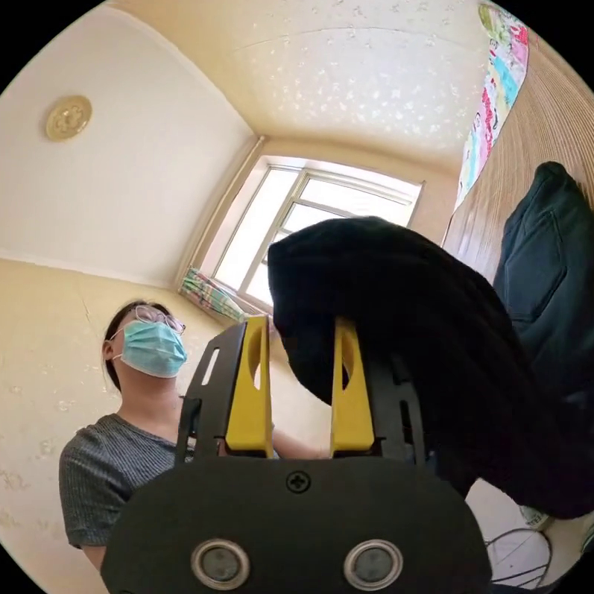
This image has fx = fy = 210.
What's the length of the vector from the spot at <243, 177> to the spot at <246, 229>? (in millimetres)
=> I get 759 millimetres.
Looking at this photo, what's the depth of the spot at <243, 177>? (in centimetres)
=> 265.3 centimetres or so.
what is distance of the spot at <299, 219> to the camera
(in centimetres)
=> 251.2 centimetres or so.
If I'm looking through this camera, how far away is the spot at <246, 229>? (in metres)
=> Roughly 2.823 metres.
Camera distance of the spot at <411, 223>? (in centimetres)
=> The camera is 175.3 centimetres from the spot at <411, 223>.
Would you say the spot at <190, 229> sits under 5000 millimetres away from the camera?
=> yes
